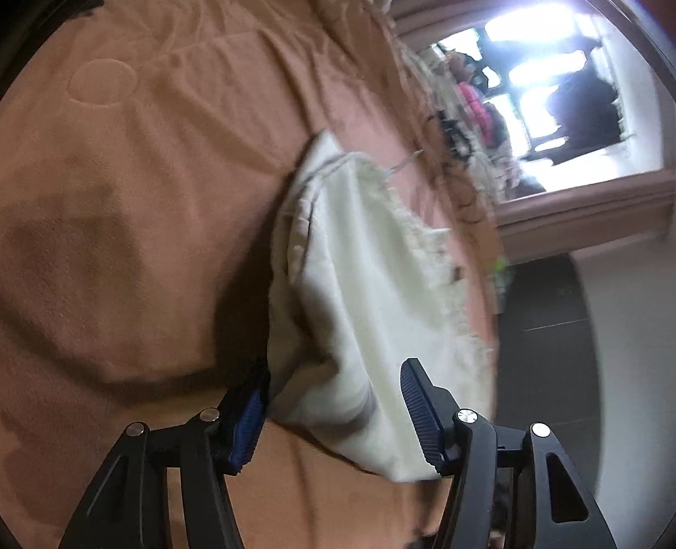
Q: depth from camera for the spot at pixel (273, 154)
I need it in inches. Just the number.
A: 8.2
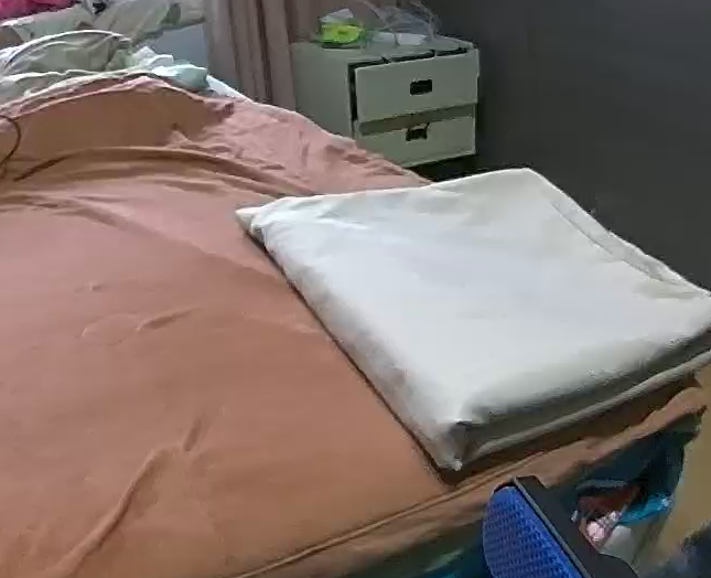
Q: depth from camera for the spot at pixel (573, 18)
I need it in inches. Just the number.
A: 60.0
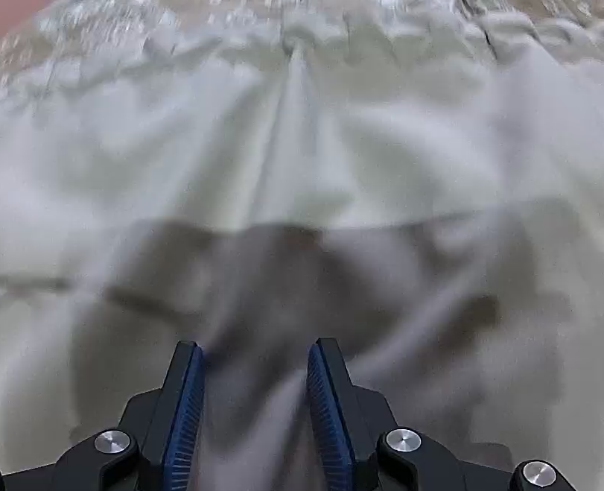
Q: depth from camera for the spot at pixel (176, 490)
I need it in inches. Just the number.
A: 2.8
